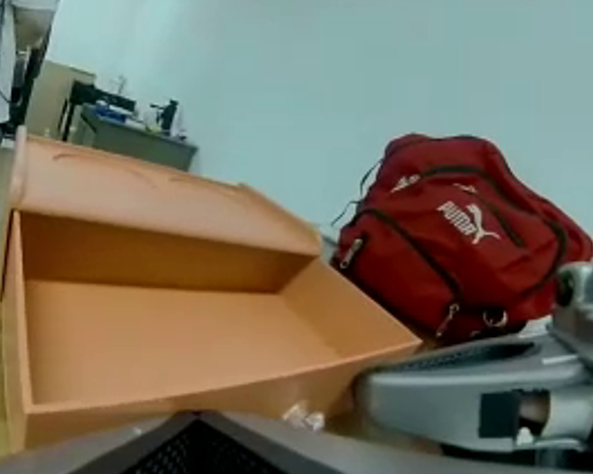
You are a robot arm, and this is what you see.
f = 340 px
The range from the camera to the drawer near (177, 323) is 20 cm.
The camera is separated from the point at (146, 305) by 20 cm.
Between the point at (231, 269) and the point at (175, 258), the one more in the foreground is the point at (175, 258).
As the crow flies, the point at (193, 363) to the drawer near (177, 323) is 3 cm.
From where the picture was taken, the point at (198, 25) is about 169 cm away.
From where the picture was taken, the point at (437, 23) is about 80 cm away.
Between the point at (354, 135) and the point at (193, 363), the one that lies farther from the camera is the point at (354, 135).
